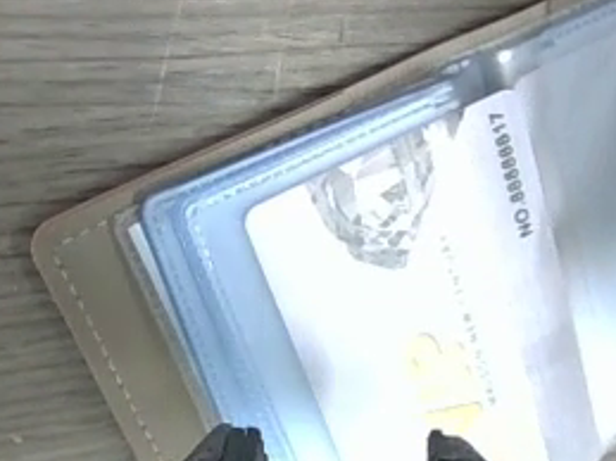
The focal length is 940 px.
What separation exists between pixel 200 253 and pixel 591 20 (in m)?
0.086

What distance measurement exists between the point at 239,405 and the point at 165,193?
39mm

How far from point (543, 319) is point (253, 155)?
7.0cm

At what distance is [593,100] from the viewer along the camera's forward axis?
182mm

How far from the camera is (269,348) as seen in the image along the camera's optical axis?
0.536 ft

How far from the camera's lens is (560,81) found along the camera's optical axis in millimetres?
178

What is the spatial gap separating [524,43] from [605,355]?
0.225 feet

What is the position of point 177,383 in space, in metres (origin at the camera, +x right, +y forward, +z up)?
(-0.023, 0.164, -0.027)

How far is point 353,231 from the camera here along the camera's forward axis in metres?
0.164

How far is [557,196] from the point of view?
0.181m

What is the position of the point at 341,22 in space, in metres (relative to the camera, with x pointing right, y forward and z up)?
(0.006, 0.163, 0.035)

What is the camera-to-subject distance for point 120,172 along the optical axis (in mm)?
154

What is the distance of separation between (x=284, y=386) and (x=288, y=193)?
0.035 meters

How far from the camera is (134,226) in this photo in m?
0.154

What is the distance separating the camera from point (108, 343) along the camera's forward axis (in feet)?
0.519

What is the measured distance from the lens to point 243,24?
6.16 inches

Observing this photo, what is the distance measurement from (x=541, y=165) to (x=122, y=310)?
0.270 feet

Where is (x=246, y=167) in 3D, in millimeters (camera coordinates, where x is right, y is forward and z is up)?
(-10, 156, 10)
